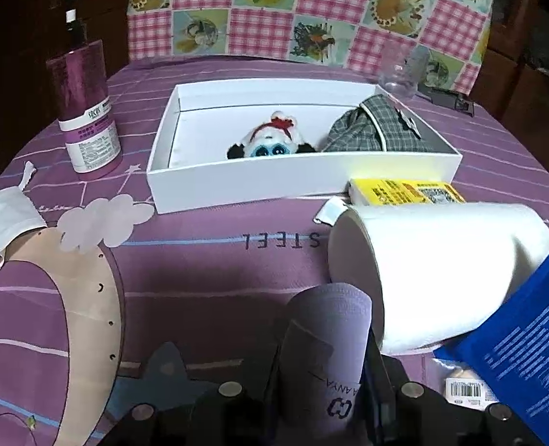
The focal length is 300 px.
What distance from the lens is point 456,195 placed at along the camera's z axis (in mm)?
221

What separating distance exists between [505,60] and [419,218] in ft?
2.226

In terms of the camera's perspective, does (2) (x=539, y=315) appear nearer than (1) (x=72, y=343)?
Yes

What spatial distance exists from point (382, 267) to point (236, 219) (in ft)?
0.418

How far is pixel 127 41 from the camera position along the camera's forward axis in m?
0.521

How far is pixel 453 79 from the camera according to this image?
52.0 centimetres

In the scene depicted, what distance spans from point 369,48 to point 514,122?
16.85 inches

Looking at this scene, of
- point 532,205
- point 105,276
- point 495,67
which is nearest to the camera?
point 105,276

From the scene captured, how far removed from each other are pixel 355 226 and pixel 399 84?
423 millimetres

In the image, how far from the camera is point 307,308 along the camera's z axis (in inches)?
3.49

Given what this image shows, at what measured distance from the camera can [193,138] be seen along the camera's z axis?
0.986 feet

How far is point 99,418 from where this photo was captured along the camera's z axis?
11.2cm

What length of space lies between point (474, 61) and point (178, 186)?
0.648m

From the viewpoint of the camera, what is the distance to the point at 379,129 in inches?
9.00

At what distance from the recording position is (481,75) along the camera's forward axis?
50.1 cm

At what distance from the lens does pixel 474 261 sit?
0.119m

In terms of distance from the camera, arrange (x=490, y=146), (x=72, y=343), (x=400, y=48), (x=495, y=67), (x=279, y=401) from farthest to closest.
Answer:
1. (x=495, y=67)
2. (x=400, y=48)
3. (x=490, y=146)
4. (x=72, y=343)
5. (x=279, y=401)

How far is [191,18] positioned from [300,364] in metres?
0.642

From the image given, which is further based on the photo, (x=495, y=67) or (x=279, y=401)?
(x=495, y=67)

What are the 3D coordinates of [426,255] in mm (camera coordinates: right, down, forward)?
(66, 13, 117)

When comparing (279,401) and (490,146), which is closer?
(279,401)

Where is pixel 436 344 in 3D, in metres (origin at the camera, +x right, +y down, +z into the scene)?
(0.094, 0.070, 0.144)

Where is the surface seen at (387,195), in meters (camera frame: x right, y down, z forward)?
(0.081, -0.021, 0.204)
